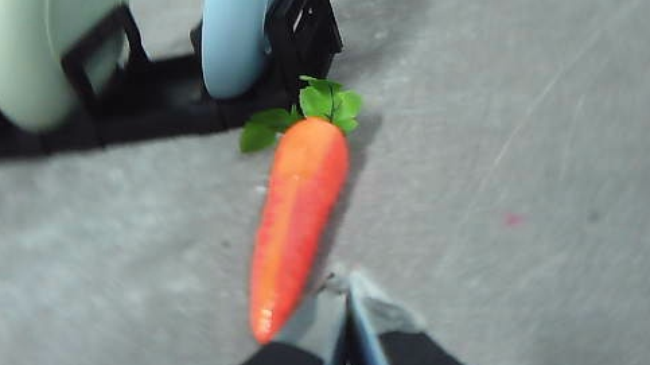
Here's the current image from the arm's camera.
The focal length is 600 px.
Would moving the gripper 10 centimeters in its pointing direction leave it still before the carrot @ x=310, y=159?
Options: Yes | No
Yes
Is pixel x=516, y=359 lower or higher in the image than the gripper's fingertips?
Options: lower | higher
lower
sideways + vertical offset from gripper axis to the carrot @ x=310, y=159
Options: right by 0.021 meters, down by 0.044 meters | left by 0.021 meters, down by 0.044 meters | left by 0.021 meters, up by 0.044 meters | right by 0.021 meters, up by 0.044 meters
left by 0.021 meters, down by 0.044 meters
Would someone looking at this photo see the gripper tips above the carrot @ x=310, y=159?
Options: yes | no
no
